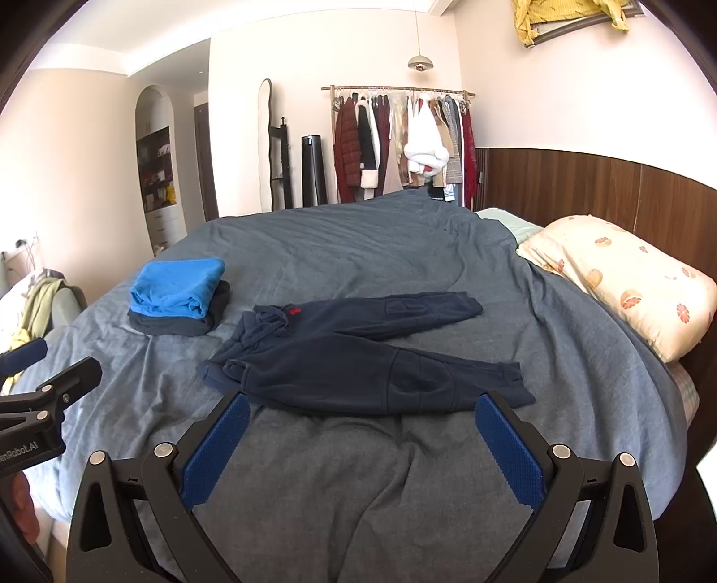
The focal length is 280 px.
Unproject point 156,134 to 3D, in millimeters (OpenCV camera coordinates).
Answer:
(-2609, -2220, 2247)

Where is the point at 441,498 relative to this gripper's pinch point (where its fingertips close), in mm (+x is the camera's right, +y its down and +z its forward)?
(73, 139, 76)

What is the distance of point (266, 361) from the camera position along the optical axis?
14.86 inches

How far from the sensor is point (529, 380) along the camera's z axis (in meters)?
0.330

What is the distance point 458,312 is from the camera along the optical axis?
1.667ft

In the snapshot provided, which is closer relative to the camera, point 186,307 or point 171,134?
point 186,307

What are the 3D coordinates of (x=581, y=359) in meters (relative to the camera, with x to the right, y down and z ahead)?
(0.356, 0.082, 0.339)

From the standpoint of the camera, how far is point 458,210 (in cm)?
106.6

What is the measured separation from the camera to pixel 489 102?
3.967 ft

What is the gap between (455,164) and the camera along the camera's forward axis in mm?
1438

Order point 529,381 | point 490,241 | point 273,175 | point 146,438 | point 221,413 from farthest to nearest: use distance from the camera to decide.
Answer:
1. point 273,175
2. point 490,241
3. point 529,381
4. point 146,438
5. point 221,413

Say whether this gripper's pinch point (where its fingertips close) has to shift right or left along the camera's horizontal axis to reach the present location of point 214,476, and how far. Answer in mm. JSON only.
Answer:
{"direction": "left", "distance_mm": 49}

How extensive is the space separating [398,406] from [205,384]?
27.9 cm

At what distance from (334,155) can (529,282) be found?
4.731 feet

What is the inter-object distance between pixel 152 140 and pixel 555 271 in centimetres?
418.4

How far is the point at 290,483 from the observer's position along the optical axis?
0.742 ft

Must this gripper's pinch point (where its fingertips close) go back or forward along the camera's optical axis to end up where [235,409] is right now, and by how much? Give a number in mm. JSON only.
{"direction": "back", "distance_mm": 37}

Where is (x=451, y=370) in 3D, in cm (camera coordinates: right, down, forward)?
(12.1, 8.2, 35.3)

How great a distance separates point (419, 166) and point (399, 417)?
1.516 meters

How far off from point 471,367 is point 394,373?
112 millimetres

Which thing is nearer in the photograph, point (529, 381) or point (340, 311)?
point (529, 381)

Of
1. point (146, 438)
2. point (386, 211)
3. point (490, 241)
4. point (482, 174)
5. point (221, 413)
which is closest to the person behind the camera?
point (221, 413)

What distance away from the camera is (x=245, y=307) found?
56.7 cm

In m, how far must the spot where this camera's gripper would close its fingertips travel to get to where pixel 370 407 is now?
0.195

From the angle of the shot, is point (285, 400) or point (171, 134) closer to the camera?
point (285, 400)

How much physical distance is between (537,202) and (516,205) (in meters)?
0.177

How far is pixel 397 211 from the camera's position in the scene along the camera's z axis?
129.4 cm
